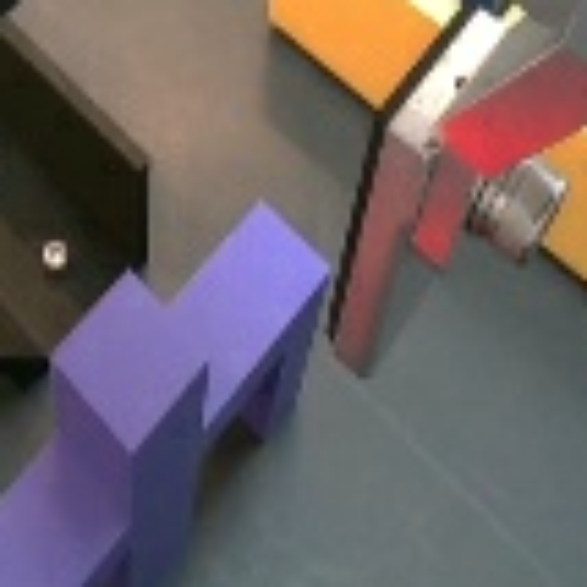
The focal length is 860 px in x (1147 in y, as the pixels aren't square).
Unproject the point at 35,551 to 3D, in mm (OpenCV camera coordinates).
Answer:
(-71, 54, 227)

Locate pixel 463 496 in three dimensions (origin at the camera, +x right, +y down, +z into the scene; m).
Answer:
(0.061, 0.056, 0.333)

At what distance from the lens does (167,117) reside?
1.282 feet

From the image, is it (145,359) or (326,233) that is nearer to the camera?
(145,359)

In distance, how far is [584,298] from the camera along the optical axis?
0.381 meters

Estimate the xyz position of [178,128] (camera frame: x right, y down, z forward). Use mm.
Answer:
(-53, -56, 389)

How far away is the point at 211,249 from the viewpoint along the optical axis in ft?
1.191

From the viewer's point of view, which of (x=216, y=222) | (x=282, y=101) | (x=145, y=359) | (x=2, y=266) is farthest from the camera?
(x=282, y=101)

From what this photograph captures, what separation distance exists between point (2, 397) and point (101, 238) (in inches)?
2.58

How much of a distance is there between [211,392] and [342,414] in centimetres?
9.2

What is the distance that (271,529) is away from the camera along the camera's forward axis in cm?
31.5

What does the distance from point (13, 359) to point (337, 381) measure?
12.6 centimetres

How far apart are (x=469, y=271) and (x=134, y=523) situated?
7.49 inches

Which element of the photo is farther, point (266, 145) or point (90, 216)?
point (266, 145)

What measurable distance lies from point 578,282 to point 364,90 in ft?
0.361

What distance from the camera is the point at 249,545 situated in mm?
310

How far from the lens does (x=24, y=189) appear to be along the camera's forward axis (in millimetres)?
354

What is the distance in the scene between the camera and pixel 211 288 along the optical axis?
0.274 m

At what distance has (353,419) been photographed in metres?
0.339

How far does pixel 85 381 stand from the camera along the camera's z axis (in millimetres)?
215

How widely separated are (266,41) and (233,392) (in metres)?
0.197

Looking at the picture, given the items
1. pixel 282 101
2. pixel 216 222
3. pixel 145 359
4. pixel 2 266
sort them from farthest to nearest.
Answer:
pixel 282 101
pixel 216 222
pixel 2 266
pixel 145 359
